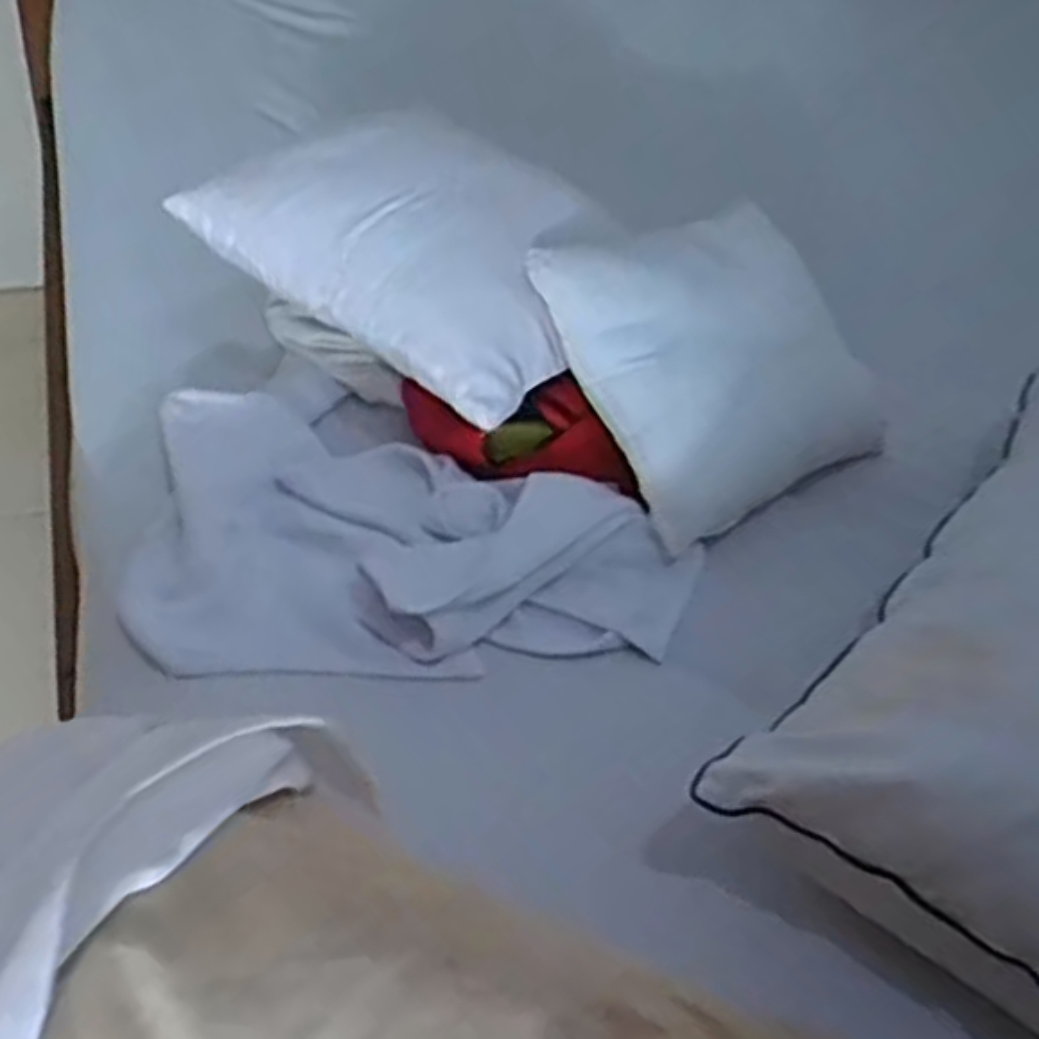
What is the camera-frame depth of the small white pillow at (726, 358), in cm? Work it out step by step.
Opposite edges: (571, 245), (724, 533)
True size across the view ≈ 24.9 cm
Size in the image = √((724 − 571)² + (533 − 245)²) = 326 px
Focal length ≈ 1150 px
Distance from the camera = focal length × true size ÷ size in the image = 1150 × 24.9 ÷ 326 = 87.8 cm
